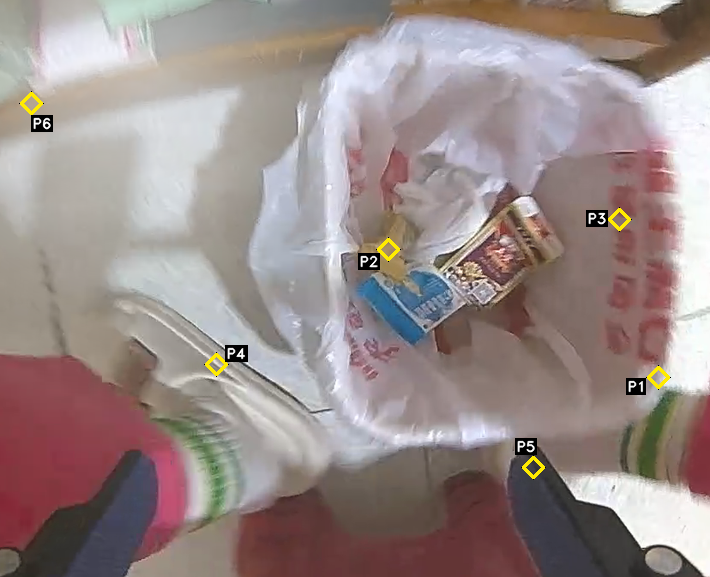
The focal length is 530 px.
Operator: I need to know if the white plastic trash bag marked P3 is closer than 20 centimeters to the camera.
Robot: no
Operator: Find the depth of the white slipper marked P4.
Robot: 45.4 centimeters
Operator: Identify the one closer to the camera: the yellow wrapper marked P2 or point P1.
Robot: point P1
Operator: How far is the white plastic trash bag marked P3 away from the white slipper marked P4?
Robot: 34.8 centimeters
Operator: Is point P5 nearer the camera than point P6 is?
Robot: yes
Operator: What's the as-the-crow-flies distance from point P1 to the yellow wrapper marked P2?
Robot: 23.7 centimeters
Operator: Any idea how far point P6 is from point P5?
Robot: 33.5 centimeters
